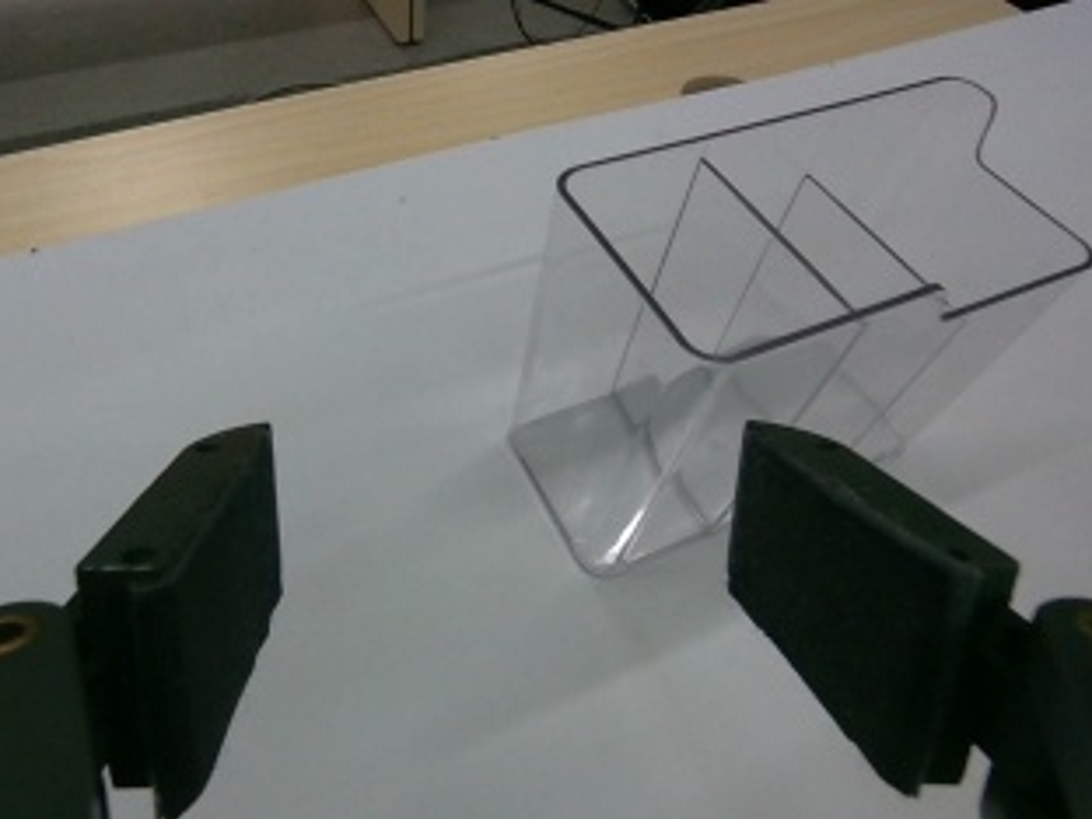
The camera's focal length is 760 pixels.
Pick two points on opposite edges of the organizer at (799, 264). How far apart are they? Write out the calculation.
True size ~ 14.5 cm
Opposite edges: (520, 402), (1016, 190)
Size in pixels = sqrt((1016 - 520)**2 + (402 - 190)**2) = 539 px
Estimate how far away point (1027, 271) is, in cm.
19.9
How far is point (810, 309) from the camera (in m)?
0.171
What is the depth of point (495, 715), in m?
0.201
